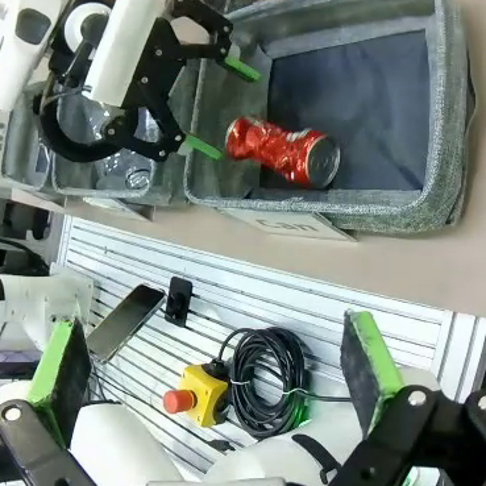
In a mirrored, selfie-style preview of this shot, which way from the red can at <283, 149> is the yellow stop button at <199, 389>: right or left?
right
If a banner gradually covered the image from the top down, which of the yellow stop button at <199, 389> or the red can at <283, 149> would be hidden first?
the red can
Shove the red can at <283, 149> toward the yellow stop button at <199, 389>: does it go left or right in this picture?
left
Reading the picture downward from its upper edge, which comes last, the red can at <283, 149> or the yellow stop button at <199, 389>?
the yellow stop button
